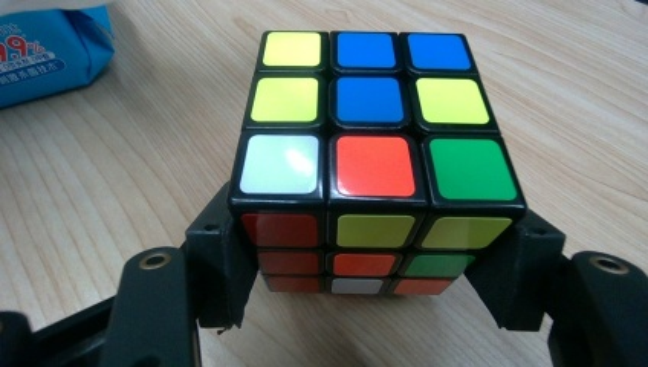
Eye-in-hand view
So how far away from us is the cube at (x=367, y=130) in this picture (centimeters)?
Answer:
Roughly 6.3 centimetres.
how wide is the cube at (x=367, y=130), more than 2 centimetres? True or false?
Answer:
True.
